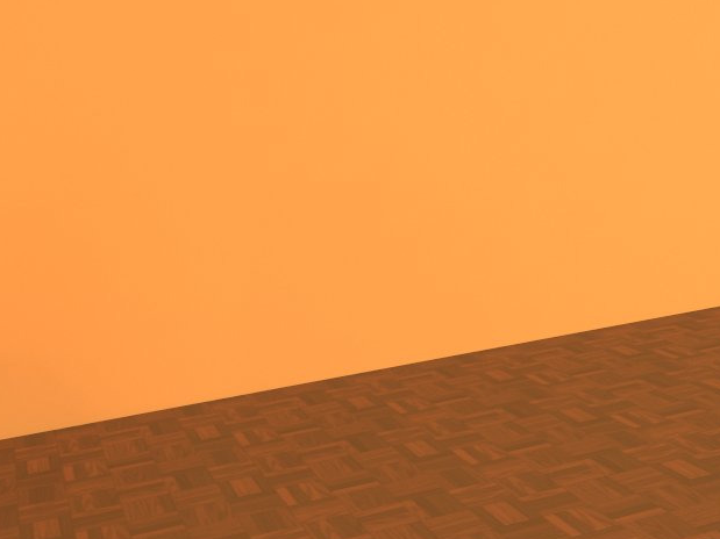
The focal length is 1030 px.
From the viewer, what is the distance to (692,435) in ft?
7.74

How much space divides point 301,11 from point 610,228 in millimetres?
1226

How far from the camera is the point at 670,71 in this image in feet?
10.9

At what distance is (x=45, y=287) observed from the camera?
2.77m

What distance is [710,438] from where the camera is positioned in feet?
7.64

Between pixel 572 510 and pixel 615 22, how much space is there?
1.79 meters

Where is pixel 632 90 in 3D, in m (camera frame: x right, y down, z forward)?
(0.88, -0.58, 3.30)

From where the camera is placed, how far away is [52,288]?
2778 mm

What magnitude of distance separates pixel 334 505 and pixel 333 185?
1.12m

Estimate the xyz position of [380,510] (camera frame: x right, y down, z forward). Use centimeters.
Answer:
(4, 48, 211)

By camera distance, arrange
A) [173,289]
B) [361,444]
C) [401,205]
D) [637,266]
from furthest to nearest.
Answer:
[637,266] → [401,205] → [173,289] → [361,444]

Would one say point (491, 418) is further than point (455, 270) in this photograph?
No

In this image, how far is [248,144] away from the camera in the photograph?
2900 mm

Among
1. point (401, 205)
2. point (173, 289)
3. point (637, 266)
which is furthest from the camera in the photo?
point (637, 266)

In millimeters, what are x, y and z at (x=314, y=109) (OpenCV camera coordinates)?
(-131, -461, 2951)

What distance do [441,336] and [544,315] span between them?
0.36 m

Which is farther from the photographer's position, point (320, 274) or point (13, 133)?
point (320, 274)

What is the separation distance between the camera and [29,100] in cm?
269

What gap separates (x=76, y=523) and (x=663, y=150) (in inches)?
85.7

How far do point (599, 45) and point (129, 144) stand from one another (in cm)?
150

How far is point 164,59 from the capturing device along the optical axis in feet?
9.15

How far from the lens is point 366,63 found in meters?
2.98
